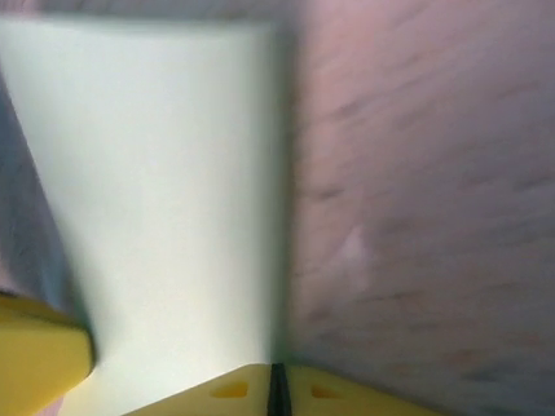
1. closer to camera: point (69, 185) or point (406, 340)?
Point (406, 340)
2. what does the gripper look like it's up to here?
moving over or reaching for a pale, flat-looking object
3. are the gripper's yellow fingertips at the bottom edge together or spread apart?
together, or very nearly
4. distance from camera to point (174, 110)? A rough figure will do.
~0.10m
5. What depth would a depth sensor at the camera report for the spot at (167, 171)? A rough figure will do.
~0.11m
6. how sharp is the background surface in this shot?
blurry, looks smeared by motion
